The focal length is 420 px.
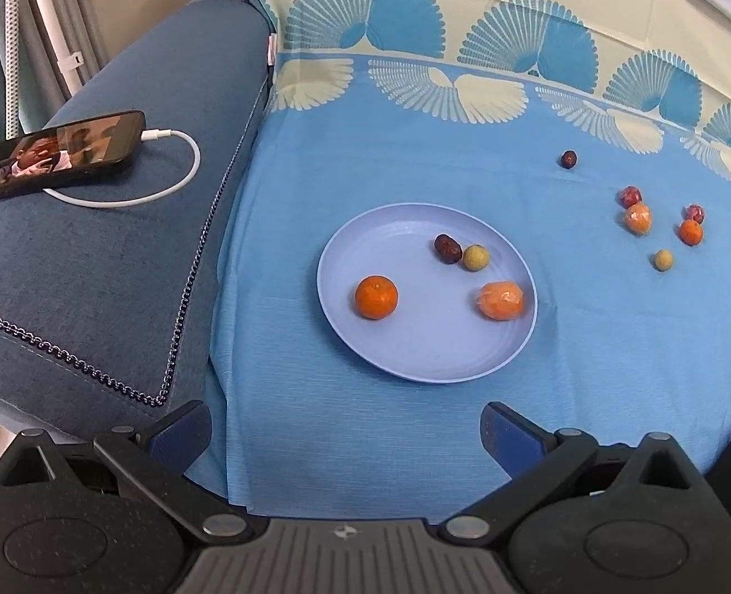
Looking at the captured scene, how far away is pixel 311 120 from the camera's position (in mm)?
546

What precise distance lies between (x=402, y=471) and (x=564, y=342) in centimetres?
19.0

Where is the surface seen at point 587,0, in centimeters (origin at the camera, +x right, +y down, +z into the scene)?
(39.2, -51.5, 50.2)

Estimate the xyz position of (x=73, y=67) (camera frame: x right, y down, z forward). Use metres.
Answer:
(-0.529, -0.427, 0.528)

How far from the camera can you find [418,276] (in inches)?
15.11

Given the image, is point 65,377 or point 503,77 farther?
point 503,77

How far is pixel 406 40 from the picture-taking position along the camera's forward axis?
585 mm

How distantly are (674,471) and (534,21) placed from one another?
0.729 meters

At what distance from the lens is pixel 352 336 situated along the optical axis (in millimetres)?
340

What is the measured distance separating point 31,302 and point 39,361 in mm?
37

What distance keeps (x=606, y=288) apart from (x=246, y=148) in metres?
0.450

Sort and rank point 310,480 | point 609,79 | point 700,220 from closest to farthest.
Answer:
point 310,480, point 700,220, point 609,79

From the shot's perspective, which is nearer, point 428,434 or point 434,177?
point 428,434

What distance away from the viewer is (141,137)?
253 mm

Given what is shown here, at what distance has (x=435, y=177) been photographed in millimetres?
482

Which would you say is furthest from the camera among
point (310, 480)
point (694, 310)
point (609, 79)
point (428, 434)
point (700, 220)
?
point (609, 79)

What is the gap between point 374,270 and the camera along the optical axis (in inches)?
15.07

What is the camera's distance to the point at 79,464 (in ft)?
0.250

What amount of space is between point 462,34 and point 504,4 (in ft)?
0.311

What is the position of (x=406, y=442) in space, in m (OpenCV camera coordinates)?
(0.032, 0.109, 0.295)

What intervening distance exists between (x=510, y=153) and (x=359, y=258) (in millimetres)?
295

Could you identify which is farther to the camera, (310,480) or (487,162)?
(487,162)

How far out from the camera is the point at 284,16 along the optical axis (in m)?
0.539
